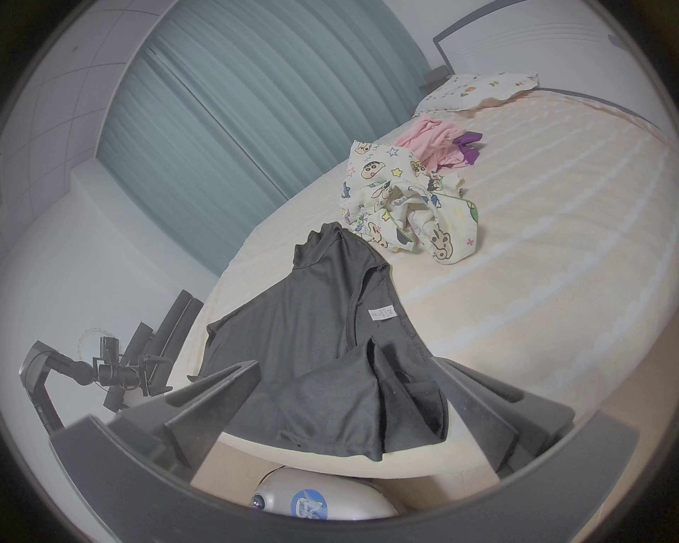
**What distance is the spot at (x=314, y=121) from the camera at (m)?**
Around 1.212 m.

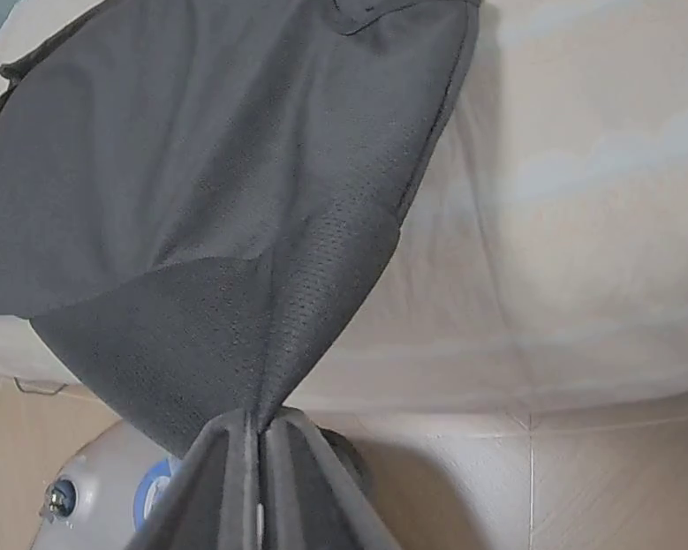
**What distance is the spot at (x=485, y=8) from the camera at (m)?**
Around 0.205 m.

